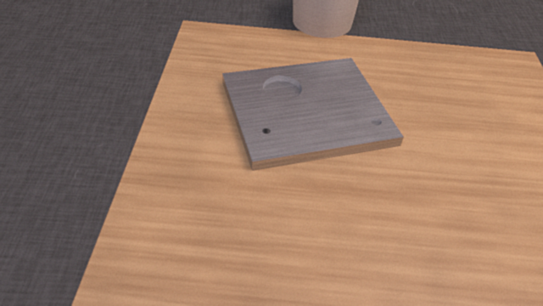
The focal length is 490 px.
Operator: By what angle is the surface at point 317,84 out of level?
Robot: 0°
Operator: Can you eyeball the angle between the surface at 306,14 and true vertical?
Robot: 4°
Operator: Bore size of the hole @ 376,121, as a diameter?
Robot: 9 mm
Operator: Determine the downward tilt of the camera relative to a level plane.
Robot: 45°
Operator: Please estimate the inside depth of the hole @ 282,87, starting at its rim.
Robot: 6 mm
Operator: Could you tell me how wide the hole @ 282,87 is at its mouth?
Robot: 34 mm
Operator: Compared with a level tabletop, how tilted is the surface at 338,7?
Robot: 87°
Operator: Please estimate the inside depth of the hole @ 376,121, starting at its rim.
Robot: 3 mm
